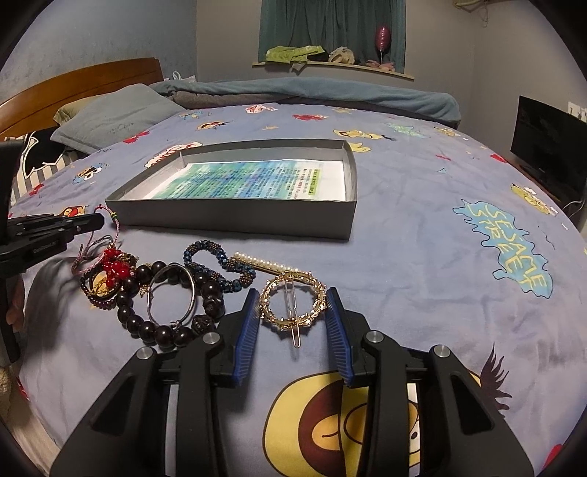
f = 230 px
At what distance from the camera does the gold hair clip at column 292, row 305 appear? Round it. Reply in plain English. The gold hair clip at column 292, row 305 lies at roughly 5 in from the camera.
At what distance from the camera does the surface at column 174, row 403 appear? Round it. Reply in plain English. The surface at column 174, row 403 lies at roughly 3 in from the camera.
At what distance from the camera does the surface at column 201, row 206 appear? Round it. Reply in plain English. The surface at column 201, row 206 lies at roughly 7 in from the camera.
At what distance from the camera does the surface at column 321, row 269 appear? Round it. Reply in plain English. The surface at column 321, row 269 lies at roughly 6 in from the camera.
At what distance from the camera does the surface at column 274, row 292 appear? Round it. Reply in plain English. The surface at column 274, row 292 lies at roughly 6 in from the camera.
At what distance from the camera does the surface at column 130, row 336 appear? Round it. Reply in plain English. The surface at column 130, row 336 lies at roughly 5 in from the camera.
